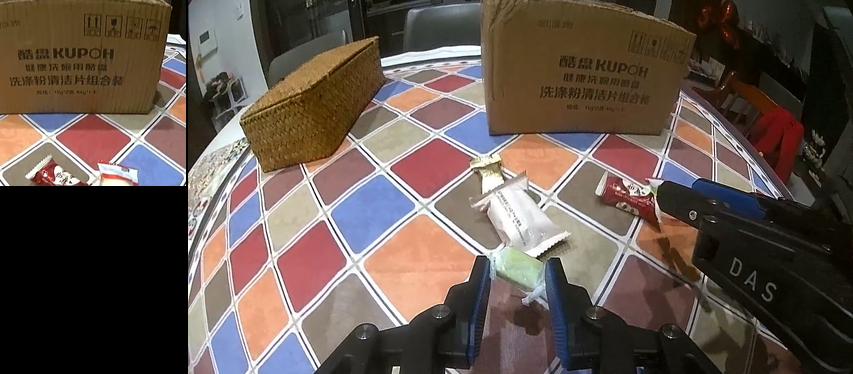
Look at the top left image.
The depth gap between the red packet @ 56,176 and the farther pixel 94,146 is 5.8 centimetres.
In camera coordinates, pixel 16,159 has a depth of 20.4 centimetres.
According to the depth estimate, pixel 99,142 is 23.5 centimetres from the camera.
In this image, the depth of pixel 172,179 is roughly 19.9 centimetres.
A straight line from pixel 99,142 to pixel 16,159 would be 9.6 centimetres long.
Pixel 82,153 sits 22.0 centimetres from the camera.
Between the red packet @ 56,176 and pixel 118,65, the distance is 13.7 centimetres.
